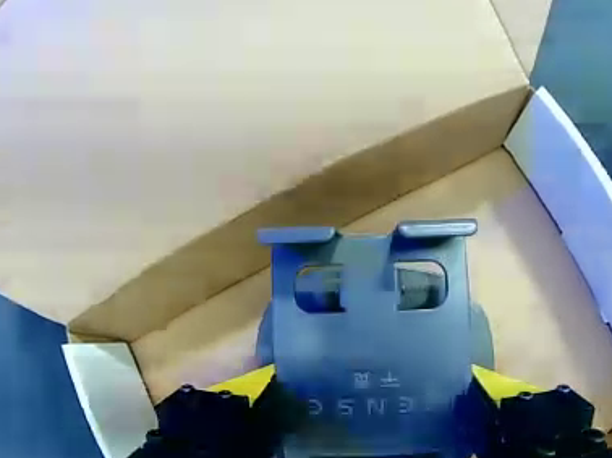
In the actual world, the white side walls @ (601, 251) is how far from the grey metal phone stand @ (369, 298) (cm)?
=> 8.3 cm
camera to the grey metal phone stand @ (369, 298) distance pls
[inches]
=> 3.6 in
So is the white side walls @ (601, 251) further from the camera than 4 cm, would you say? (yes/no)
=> Yes
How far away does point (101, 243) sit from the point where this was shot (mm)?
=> 91 mm
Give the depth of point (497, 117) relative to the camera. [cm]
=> 9.8 cm
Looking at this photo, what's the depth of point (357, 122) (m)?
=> 0.087 m
